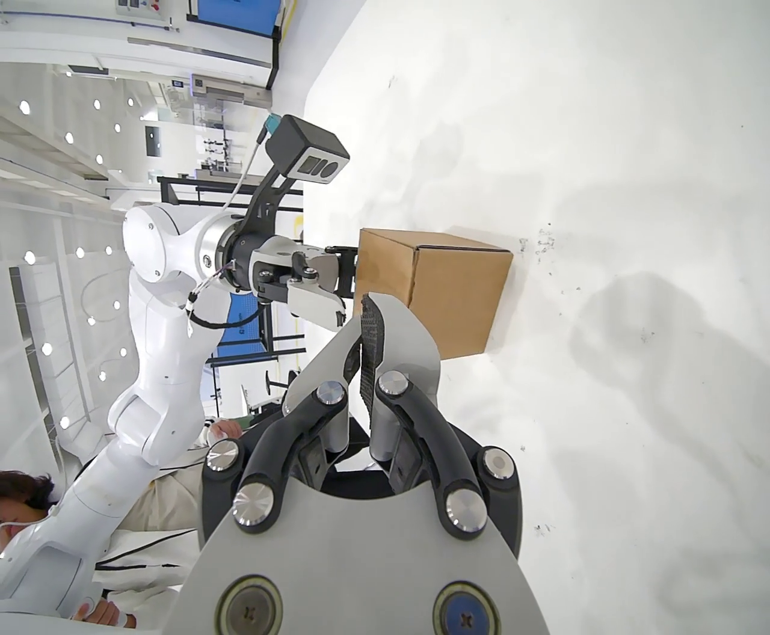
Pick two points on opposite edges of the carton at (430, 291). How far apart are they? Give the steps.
Physical span ≈ 11.0 cm
Edges: (357, 273), (497, 309)
Span in pixels = √((497 − 357)² + (309 − 273)²) = 145 px
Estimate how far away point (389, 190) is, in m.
0.338
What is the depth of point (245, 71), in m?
3.338
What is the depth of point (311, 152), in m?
0.211
